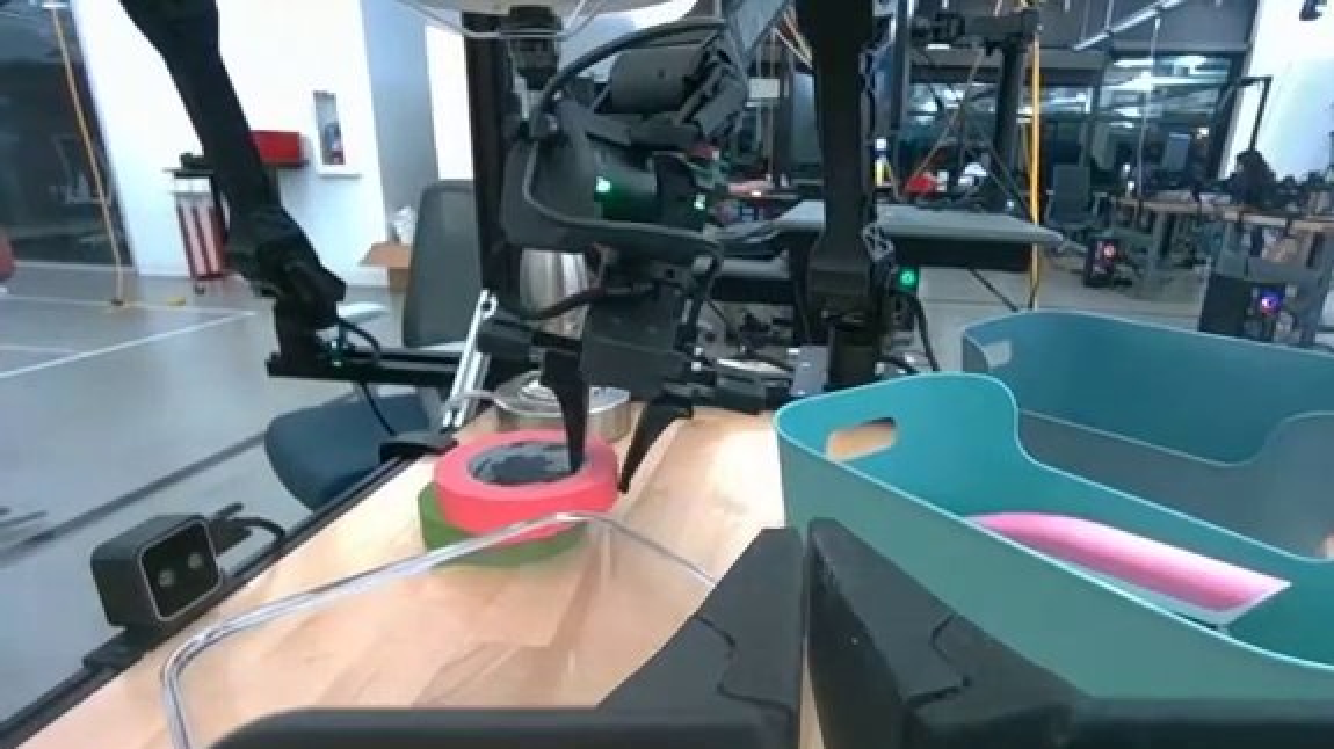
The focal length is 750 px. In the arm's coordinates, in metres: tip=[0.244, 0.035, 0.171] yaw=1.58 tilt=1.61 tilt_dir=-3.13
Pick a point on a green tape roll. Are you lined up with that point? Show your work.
Green tape roll: pixel (441, 534)
Spot straight below the gripper: below the image
Gap right in the image ≈ -0.187 m
Gap up in the image ≈ 0.326 m
Image right, in the arm's axes = (cos(yaw), sin(yaw)) = (cos(1.58), sin(1.58)) = (-0.009, 1.000)
Image up, in the arm's axes = (-sin(yaw), cos(yaw)) = (-1.000, -0.009)
Move = gap right × image right + gap up × image up = -0.187 × (-0.009, 1.000) + 0.326 × (-1.000, -0.009) = (-0.324, -0.190) m
Goal = tip + move = (0.244, 0.035) + (-0.324, -0.190) = (-0.080, -0.155) m
Length of the move = √((-0.324)² + (-0.190)²) = 0.376 m
Lined up (within 0.02 m)? 0.376 ≥ 0.02, so no
